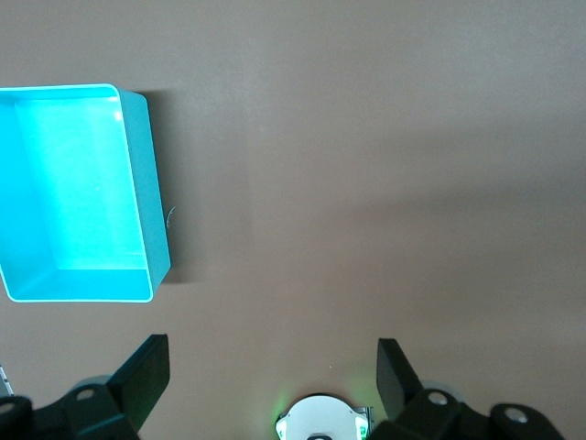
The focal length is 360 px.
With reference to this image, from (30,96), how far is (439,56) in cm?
61.9

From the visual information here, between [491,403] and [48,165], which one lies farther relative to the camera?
[491,403]

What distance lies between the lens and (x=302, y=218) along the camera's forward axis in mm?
610

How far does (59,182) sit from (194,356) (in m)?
0.406

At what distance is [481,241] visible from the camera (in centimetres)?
60.7

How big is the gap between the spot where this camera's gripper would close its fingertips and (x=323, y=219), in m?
0.453

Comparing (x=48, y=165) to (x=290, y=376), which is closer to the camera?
(x=48, y=165)

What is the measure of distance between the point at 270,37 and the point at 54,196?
0.462m

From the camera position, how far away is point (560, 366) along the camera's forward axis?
0.675m

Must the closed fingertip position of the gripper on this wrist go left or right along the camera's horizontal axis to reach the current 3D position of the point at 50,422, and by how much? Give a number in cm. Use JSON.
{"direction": "left", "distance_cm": 5.9}

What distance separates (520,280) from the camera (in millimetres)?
626

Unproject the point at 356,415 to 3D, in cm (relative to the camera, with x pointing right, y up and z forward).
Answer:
(12.3, -38.8, 71.4)

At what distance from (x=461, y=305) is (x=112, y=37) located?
73.5 centimetres

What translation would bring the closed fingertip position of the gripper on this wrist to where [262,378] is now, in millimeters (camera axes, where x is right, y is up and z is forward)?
(-57, -249, 550)

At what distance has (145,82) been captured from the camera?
55.4 centimetres

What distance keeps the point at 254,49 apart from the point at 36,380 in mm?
795

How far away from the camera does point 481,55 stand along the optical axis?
52.2cm

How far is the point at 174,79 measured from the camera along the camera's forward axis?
551 millimetres

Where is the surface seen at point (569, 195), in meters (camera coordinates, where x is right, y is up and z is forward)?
(0.450, 0.046, 0.577)

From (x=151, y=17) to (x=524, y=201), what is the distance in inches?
25.80

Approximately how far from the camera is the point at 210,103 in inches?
22.01

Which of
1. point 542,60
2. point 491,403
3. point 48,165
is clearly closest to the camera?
point 542,60

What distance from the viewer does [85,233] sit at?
640 mm

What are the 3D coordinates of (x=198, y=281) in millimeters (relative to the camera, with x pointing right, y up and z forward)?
(-180, -107, 655)

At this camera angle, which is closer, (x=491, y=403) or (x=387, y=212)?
(x=387, y=212)

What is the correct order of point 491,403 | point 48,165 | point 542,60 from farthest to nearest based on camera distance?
1. point 491,403
2. point 48,165
3. point 542,60

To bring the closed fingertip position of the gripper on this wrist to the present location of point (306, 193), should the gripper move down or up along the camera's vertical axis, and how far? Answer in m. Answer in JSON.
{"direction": "up", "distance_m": 0.113}
